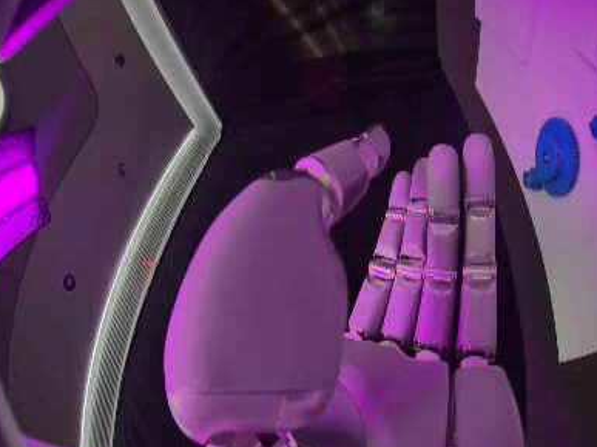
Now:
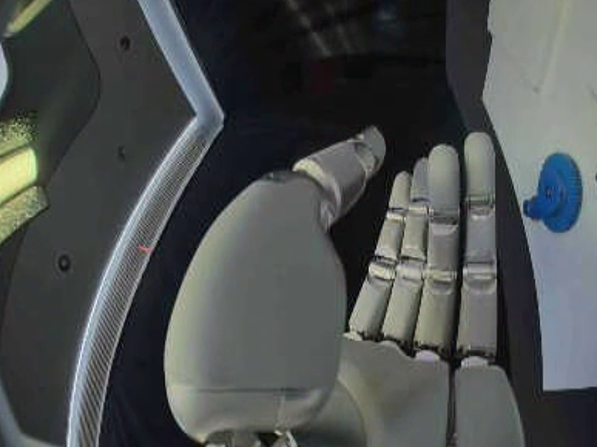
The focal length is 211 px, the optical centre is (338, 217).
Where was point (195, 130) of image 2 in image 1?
[193, 141]
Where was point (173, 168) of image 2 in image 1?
[174, 181]
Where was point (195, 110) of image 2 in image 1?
[192, 121]
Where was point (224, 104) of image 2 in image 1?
[221, 113]
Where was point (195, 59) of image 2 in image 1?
[189, 71]
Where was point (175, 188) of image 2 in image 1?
[176, 201]
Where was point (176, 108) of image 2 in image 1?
[174, 121]
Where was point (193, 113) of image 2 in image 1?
[191, 125]
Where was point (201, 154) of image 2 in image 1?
[201, 165]
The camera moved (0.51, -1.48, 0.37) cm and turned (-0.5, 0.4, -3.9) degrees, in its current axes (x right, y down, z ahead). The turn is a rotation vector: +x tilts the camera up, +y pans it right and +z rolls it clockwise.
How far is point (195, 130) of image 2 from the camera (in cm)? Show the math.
Match in image 1: (193, 141)
Lens distortion: too large to triangulate
Depth ≈ 102.0 cm
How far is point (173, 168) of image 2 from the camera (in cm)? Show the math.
Match in image 1: (174, 181)
Lens distortion: too large to triangulate
Depth ≈ 91.5 cm
